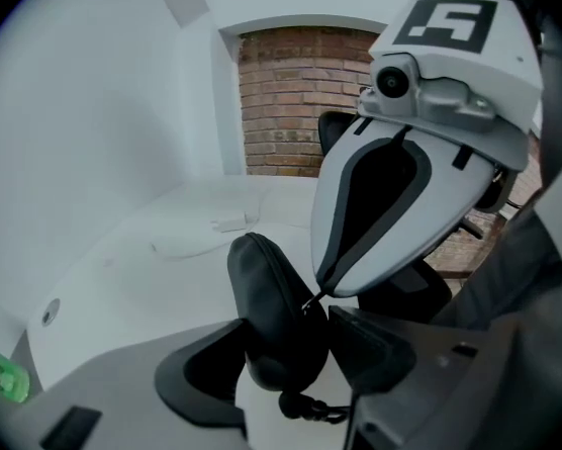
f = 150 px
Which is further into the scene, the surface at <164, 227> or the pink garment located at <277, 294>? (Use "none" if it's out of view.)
none
Tell me how far it is between the surface at <345, 173> and the red brick wall located at <290, 98>. Roughly is fine. (Use "none" if it's out of view.)
Approx. 74 centimetres
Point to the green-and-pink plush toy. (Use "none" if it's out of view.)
none
